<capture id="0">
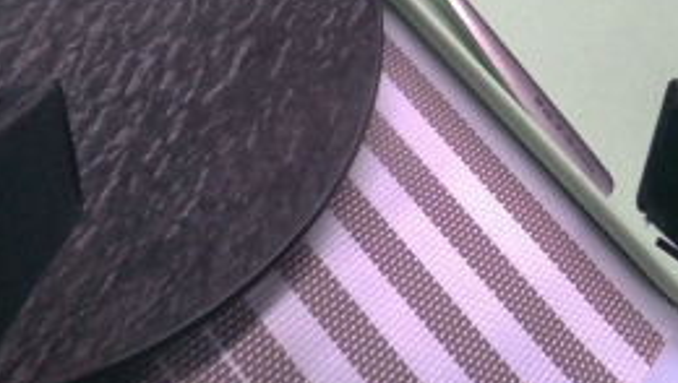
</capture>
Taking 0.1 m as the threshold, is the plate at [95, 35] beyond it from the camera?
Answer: Yep.
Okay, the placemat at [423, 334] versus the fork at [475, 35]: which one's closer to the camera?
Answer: The placemat.
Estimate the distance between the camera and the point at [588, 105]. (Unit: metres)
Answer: Approximately 0.191 m.
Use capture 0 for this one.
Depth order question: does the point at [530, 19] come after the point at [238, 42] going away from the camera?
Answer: Yep.
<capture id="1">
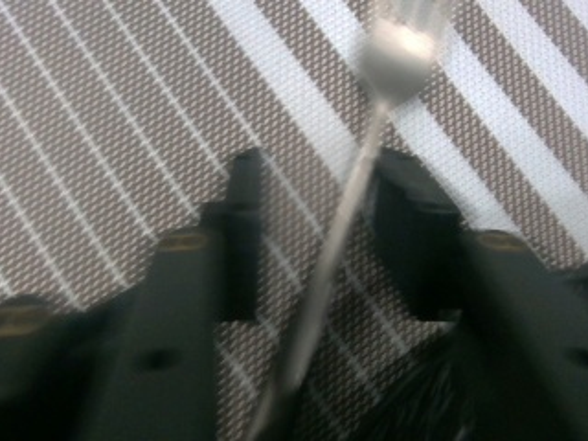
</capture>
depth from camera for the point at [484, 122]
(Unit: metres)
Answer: Approximately 0.112 m.
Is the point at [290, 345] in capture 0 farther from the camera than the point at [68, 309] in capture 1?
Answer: Yep.
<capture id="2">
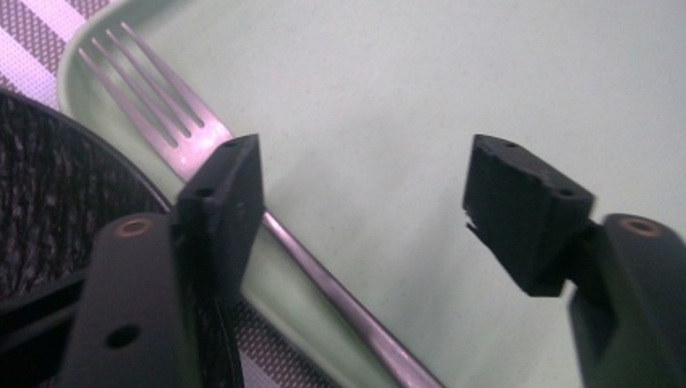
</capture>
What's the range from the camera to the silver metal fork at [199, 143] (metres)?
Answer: Approximately 0.126 m.
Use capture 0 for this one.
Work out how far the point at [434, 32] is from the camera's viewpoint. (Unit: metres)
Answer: Approximately 0.180 m.
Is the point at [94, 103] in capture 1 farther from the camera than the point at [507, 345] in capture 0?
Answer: Nope.
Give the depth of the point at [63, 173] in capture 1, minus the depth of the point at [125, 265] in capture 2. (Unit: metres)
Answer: 0.042 m.
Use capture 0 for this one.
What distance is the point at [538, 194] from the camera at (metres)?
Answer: Approximately 0.181 m.
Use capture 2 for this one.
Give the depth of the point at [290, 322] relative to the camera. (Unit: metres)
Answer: Approximately 0.116 m.
